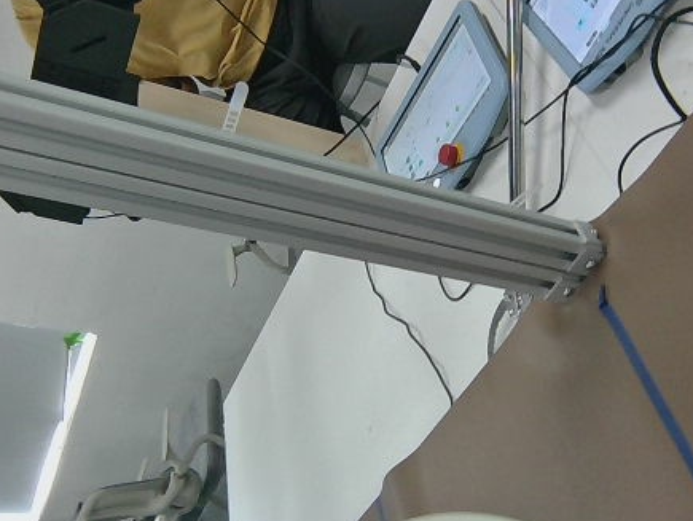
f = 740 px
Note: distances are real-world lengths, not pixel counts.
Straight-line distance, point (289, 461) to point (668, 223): 100.4 centimetres.
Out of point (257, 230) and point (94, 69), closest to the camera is point (257, 230).
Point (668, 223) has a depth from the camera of 52.7 centimetres.
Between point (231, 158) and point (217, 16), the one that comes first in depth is point (231, 158).
